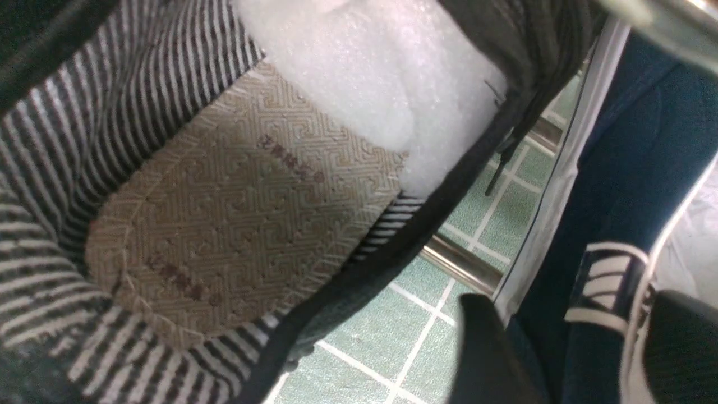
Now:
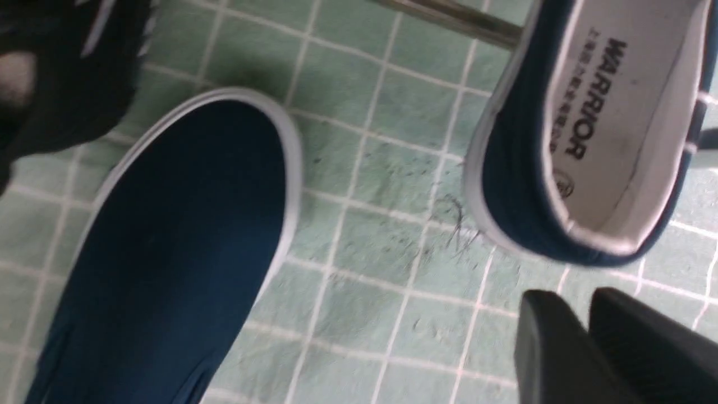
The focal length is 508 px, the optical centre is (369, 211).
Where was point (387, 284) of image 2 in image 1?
out of view
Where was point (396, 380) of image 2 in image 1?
out of view
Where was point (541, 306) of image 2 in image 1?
on the gripper
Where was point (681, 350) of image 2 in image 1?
on the gripper
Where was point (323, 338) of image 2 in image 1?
out of view
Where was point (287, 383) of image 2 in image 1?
out of view
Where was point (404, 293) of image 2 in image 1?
out of view
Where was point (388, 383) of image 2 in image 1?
out of view
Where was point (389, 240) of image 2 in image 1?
out of view
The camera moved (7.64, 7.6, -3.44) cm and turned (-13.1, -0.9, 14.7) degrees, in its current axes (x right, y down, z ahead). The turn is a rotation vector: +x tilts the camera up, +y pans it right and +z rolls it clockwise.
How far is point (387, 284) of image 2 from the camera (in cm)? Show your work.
Same point in image 1: out of view, so can't triangulate
Depth by eye ≈ 29.3 cm
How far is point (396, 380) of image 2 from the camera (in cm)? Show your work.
Same point in image 1: out of view, so can't triangulate
Depth by eye ≈ 29.6 cm
